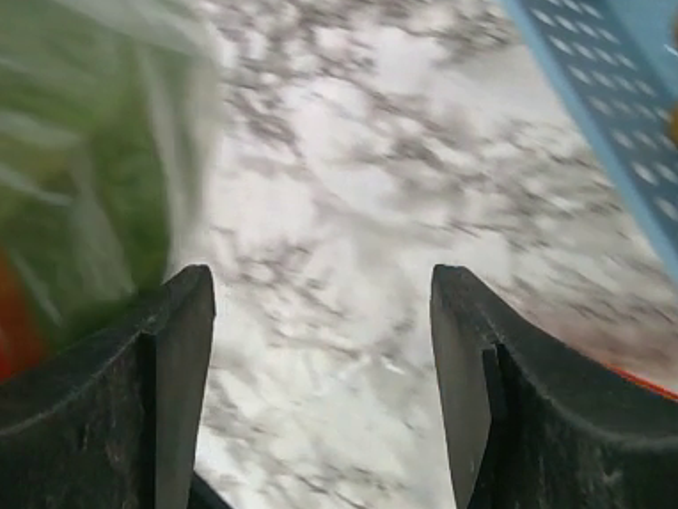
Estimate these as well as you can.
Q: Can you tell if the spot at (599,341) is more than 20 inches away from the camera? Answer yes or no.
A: no
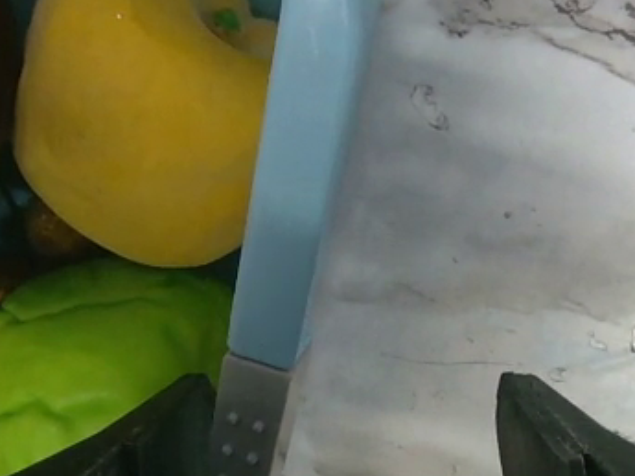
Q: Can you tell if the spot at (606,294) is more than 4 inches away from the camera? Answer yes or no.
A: yes
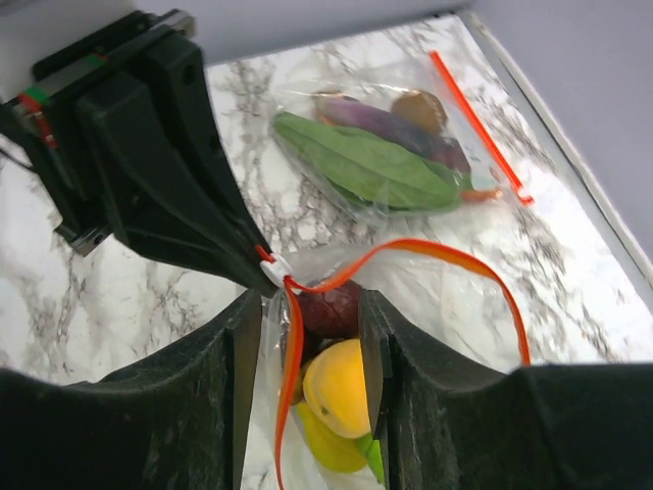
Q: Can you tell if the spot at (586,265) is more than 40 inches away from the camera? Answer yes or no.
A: no
